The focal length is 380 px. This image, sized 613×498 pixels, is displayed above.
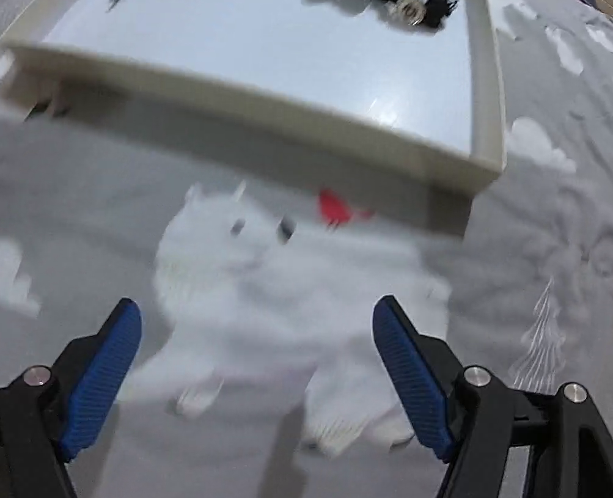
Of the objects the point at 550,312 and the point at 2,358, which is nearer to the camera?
the point at 2,358

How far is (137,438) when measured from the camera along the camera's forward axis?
0.485 feet

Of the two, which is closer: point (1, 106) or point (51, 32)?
point (1, 106)

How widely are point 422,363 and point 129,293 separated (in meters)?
0.138

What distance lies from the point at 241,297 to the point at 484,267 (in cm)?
13.2

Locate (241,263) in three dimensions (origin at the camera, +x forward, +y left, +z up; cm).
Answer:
(17.8, 3.1, -0.7)

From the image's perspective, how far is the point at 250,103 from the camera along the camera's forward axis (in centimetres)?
17.8

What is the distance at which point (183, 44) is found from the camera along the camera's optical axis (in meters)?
0.212

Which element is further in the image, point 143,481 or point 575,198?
point 575,198

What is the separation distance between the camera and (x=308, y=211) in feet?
0.622

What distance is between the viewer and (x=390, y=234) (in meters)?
0.192

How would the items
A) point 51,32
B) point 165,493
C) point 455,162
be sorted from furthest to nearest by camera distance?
point 51,32 → point 455,162 → point 165,493

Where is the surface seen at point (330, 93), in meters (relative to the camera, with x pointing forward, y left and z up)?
(0.213, -0.016, 0.093)

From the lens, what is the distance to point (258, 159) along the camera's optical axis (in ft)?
0.638

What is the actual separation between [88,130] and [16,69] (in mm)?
105

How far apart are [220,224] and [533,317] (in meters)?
0.183

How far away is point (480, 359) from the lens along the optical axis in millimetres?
178

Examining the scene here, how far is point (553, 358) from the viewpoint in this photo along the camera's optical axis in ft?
0.599

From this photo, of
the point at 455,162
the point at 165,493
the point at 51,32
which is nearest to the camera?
the point at 165,493

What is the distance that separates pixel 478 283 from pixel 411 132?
0.315 ft

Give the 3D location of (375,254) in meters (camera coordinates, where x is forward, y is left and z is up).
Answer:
(0.188, -0.035, -0.003)

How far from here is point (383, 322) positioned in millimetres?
114

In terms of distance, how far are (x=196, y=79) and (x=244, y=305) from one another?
11.4 centimetres
